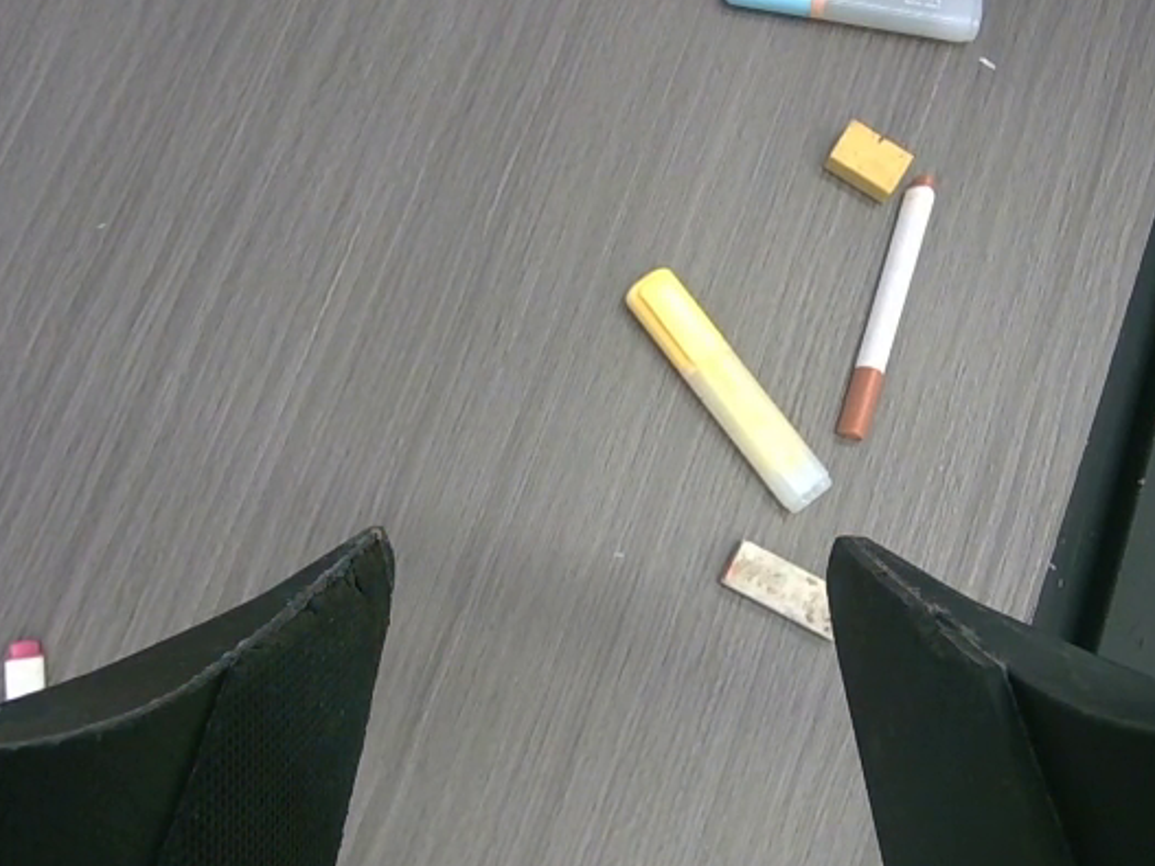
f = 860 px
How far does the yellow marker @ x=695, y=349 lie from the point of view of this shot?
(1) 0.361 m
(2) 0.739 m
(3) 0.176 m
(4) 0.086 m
1
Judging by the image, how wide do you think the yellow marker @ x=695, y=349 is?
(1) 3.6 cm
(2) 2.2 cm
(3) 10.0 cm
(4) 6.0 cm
2
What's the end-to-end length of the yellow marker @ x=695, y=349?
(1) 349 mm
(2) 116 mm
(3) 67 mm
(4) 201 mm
2
